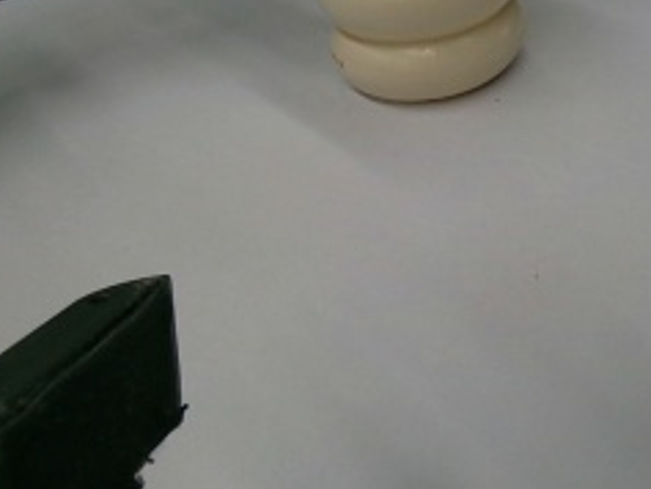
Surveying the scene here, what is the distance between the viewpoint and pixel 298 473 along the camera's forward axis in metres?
0.180

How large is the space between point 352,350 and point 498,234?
0.073 m

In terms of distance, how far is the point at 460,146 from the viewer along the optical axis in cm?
27.0

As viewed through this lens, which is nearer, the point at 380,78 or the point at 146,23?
the point at 380,78

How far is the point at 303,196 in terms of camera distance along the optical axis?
0.892 feet

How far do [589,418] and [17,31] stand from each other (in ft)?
1.677

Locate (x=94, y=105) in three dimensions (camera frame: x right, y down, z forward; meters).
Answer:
(-0.137, -0.084, 0.383)

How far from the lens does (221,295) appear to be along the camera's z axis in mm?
241

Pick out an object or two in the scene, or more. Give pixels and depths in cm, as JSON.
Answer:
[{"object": "cup", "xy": [424, 15], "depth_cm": 26.2}]

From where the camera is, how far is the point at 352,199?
0.861 ft

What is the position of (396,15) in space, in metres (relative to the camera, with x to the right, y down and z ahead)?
(0.032, -0.102, 0.265)

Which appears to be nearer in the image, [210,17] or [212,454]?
[212,454]

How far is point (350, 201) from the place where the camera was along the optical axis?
0.856 ft

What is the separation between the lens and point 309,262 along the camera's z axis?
24.1 cm

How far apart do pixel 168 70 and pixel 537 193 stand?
260 mm

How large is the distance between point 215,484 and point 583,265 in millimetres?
142

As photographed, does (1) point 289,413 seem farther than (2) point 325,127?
No

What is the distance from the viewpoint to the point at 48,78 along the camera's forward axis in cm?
42.7
